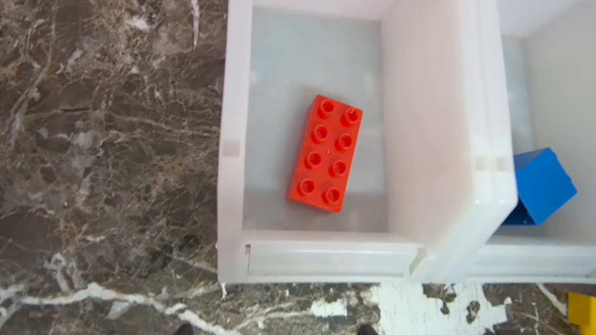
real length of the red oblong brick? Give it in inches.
I'd guess 2.5in.

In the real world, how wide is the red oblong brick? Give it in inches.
I'd say 1.3in.

